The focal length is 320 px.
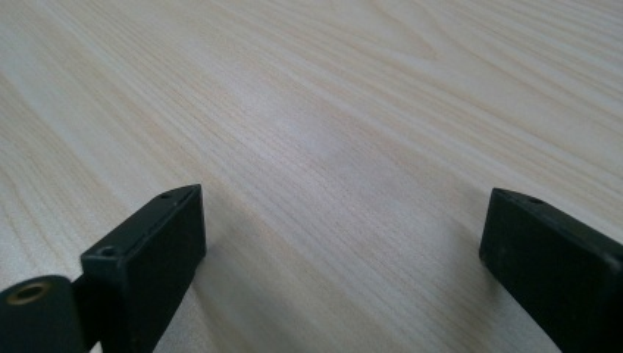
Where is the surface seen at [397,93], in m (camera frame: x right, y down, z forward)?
(0.035, -0.034, 0.130)

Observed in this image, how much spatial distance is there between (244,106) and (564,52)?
0.471ft

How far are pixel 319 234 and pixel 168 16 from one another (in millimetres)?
131

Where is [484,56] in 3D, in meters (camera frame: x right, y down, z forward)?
(0.077, -0.053, 0.141)

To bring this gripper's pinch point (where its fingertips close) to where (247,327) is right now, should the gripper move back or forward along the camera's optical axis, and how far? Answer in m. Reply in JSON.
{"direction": "back", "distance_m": 0.023}

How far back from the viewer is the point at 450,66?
0.452 ft

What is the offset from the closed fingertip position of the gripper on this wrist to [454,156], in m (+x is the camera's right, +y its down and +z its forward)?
(0.043, -0.014, 0.003)

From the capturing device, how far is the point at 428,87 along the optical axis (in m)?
0.132

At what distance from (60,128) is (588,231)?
16.5cm

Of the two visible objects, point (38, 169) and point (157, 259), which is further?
point (38, 169)

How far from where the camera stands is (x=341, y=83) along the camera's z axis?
0.436 ft

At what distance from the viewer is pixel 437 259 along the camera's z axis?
98mm

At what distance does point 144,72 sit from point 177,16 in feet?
0.125

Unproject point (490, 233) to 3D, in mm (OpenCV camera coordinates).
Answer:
(47, 15, 84)

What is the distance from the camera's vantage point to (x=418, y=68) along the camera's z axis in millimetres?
137

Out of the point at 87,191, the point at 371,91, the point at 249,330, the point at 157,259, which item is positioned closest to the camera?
the point at 157,259

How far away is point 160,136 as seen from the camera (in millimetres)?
121

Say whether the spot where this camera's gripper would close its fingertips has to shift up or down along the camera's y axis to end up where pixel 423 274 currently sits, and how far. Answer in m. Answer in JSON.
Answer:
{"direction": "down", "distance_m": 0.023}

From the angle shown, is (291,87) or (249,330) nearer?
(249,330)

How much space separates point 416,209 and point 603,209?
0.204 feet

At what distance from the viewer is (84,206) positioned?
0.107 metres

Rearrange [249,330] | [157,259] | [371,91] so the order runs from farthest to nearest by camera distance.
[371,91]
[249,330]
[157,259]

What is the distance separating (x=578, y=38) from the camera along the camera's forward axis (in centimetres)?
14.6

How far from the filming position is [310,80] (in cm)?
13.4

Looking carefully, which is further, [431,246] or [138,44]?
[138,44]

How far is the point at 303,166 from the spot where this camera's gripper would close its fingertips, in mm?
15

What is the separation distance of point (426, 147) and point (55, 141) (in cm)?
13.9
